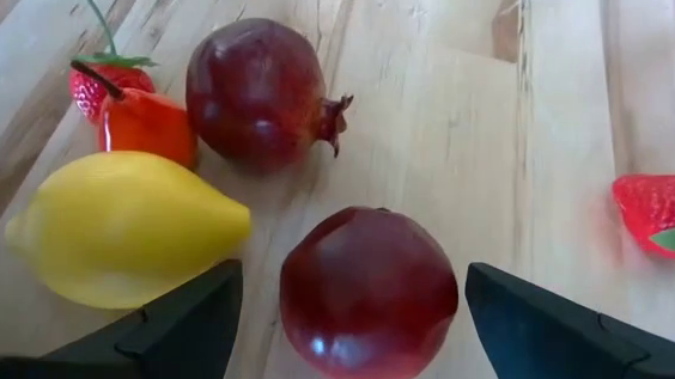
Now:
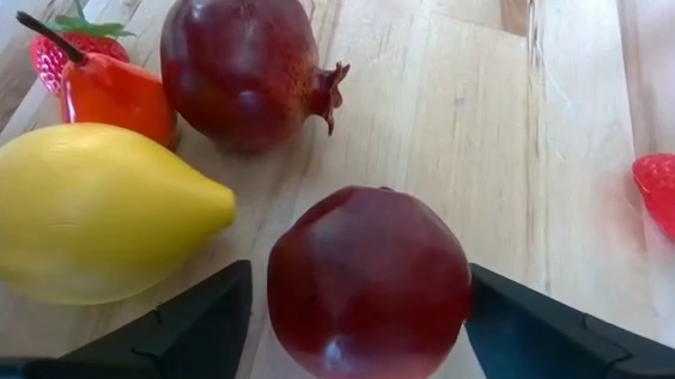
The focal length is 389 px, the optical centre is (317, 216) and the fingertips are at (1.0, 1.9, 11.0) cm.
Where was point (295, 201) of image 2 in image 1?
[303, 215]
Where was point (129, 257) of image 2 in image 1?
[158, 267]
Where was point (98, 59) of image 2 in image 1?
[132, 93]
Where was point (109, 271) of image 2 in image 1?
[141, 280]
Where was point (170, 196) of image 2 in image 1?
[195, 214]
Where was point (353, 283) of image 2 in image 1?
[354, 294]
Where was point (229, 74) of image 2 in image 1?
[246, 107]
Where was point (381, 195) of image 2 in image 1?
[378, 216]
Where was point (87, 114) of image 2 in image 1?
[122, 141]
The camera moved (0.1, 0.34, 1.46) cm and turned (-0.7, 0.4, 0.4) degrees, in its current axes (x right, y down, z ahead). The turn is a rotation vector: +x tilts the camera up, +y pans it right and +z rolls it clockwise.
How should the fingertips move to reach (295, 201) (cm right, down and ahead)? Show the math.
Match in image 1: (303, 215)
Lens distortion: small
Without the rotation = (303, 215) rotated by (0.7, -0.4, -0.4) degrees = (300, 210)
Shift in y = 210 − 201 = 9 px, too small to triangulate
Depth by eye ≈ 13.5 cm
Right of the camera = (x − centre x) × depth ÷ focal length = (295 − 317) × 13.5 ÷ 389 = -0.8 cm
Down from the camera = (y − centre y) × depth ÷ focal length = (201 − 216) × 13.5 ÷ 389 = -0.5 cm
From the fingertips = (right, down, depth) − fingertips = (-0.8, -0.5, 13.5) − (1.0, 1.9, 11.0) = (-1.8, -2.4, 2.5) cm
Between the fingers? no
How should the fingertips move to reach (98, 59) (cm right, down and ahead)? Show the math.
Match in image 1: (132, 93)
Lens distortion: small
Without the rotation = (132, 93) rotated by (0.7, -0.4, -0.4) degrees = (127, 89)
Shift in y = 89 − 59 = 30 px
Pixels from centre = 89 − 216 = -127 px
Depth = (focal length × move down − pixels from centre × move ahead) ÷ shift = (389 × 0.34 − (-127) × 1.46) ÷ 30 = (132.26 − (-185.42)) ÷ 30 = 317.68 ÷ 30 = 10.6 cm
Right of the camera = (x − centre x) × depth ÷ focal length = (98 − 317) × 10.6 ÷ 389 = -6.0 cm
Down from the camera = (y − centre y) × depth ÷ focal length = (59 − 216) × 10.6 ÷ 389 = -4.3 cm
From the fingertips = (right, down, depth) − fingertips = (-6.0, -4.3, 10.6) − (1.0, 1.9, 11.0) = (-7.0, -6.2, -0.4) cm
Between the fingers? no
